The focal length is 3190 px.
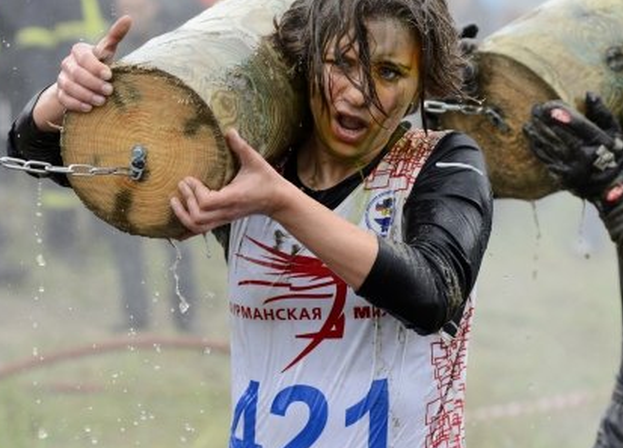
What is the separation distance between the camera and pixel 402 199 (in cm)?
628

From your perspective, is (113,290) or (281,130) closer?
(281,130)

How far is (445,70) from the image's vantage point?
6.29 metres

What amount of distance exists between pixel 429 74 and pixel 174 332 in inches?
449

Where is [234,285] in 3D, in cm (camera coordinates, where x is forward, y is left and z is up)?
(657, 16, -13)

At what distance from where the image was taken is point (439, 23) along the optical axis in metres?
6.17

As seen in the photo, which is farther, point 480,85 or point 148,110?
point 480,85

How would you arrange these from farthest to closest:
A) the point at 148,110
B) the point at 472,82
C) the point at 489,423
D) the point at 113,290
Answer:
the point at 113,290 > the point at 489,423 > the point at 472,82 > the point at 148,110

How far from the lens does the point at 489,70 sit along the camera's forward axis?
759 centimetres

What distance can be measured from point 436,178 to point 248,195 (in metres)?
0.63

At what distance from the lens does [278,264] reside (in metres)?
6.39

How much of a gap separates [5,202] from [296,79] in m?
14.0

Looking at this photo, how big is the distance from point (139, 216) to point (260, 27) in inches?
22.7

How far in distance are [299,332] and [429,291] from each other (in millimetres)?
733

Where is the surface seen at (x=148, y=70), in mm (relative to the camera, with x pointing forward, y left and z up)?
(5945, 303, 286)

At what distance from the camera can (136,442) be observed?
13.6m

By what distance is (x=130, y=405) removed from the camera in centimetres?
1476

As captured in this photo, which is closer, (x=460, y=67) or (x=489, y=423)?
(x=460, y=67)

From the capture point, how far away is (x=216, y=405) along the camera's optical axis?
48.9 ft

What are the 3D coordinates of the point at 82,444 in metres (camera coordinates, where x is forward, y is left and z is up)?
(13.37, 0.96, -0.92)

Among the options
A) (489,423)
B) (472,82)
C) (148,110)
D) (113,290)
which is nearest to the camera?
(148,110)

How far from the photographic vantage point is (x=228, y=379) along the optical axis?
15.7 metres

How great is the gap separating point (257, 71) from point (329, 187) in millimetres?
309
